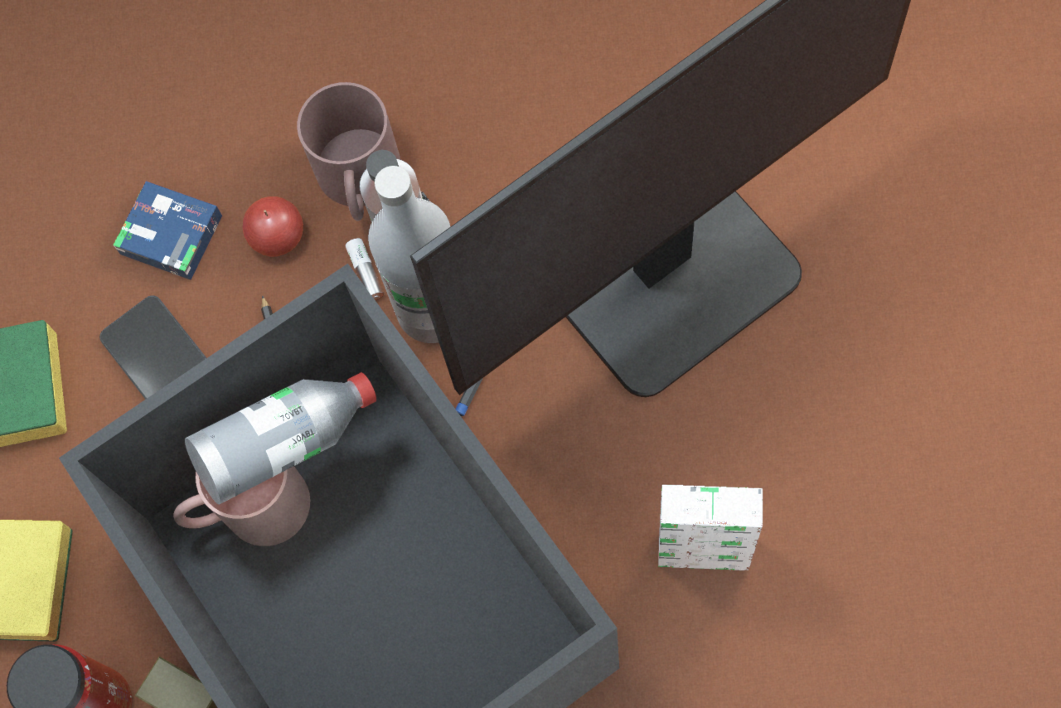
Q: what depth is the mug near (x=344, y=136) at
In m, please.
A: Approx. 1.75 m
Q: Camera distance of the monitor near (x=656, y=203) (m)?
A: Approx. 1.45 m
Q: the depth at the point at (x=686, y=16) (m)?
A: Approx. 1.78 m
Q: quick q: the box near (x=167, y=230) farther from cam than the point at (x=588, y=171)? Answer yes or no.
A: Yes
Q: How far away from the viewer does the block near (x=173, y=688) sit (m)?
A: Approx. 1.52 m
Q: Estimate how far from the lens the point at (x=399, y=372) is. In m, please.
A: Approx. 1.53 m
